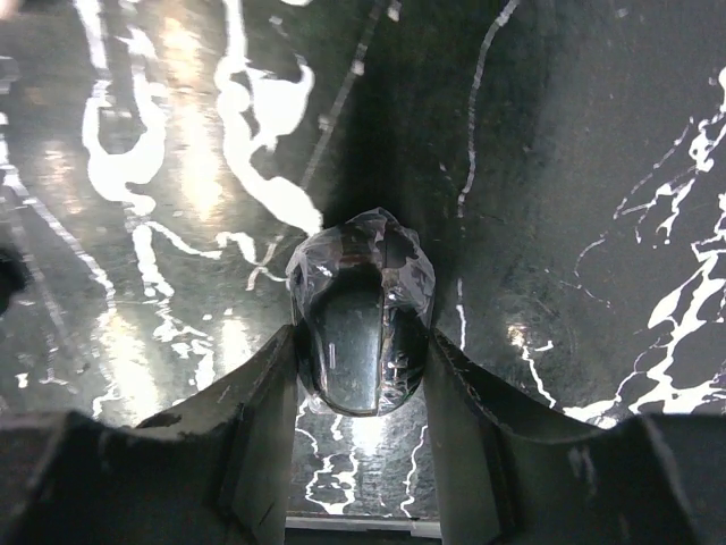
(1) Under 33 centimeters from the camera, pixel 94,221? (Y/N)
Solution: Y.
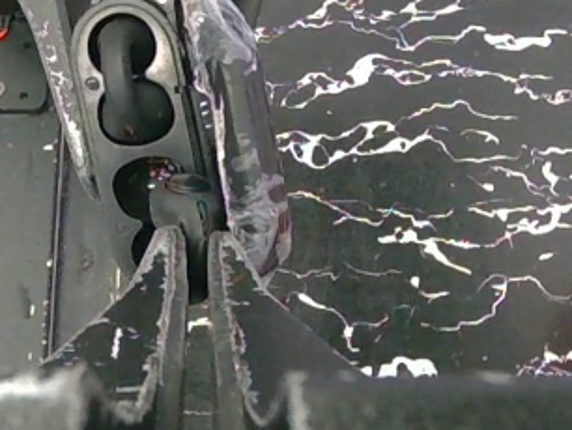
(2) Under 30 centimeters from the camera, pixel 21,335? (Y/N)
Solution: N.
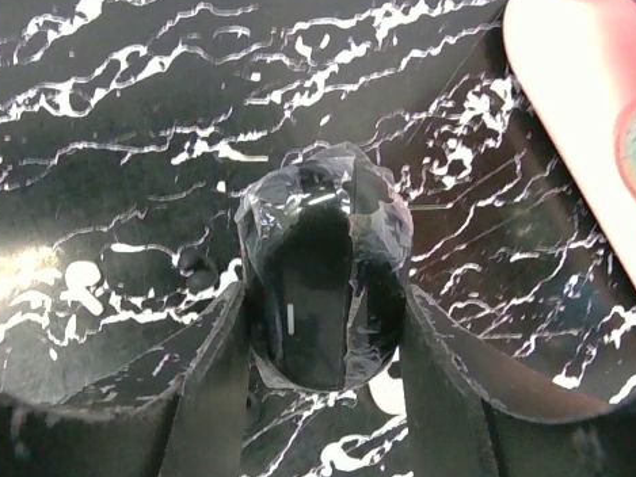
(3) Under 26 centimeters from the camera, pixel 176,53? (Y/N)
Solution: N.
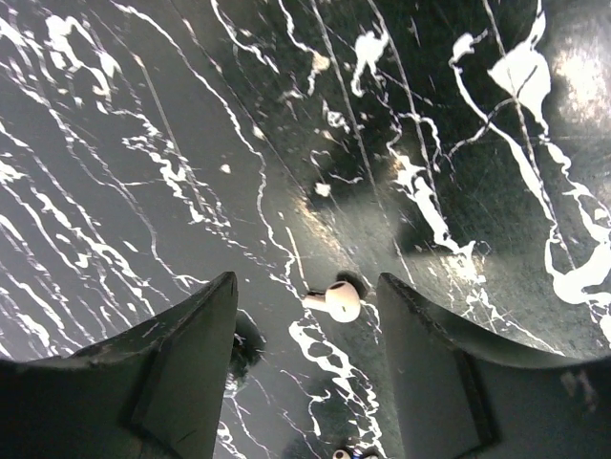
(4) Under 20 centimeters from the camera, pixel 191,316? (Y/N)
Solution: Y.
